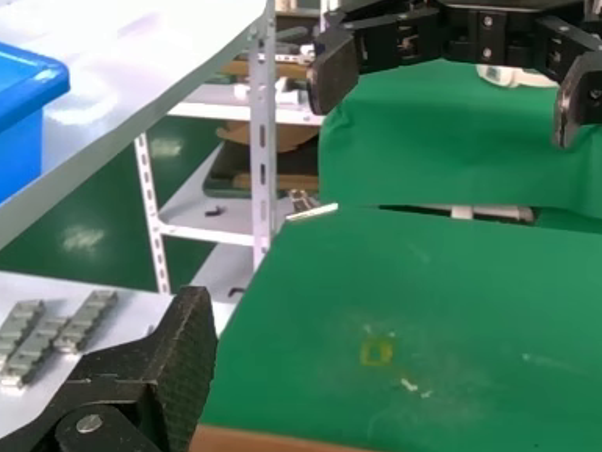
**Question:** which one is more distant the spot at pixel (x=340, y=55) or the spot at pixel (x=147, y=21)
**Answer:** spot at pixel (x=147, y=21)

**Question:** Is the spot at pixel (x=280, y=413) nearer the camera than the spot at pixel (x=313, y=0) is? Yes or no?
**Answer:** Yes.

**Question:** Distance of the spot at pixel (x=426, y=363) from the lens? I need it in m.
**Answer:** 0.663

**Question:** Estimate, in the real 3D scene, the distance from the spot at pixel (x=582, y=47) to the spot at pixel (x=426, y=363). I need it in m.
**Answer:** 0.440

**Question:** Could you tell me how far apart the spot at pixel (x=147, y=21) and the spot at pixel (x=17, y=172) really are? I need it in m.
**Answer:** 0.318

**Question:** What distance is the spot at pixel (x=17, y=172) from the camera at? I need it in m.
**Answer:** 0.392

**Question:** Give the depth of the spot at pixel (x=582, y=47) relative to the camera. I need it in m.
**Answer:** 0.277

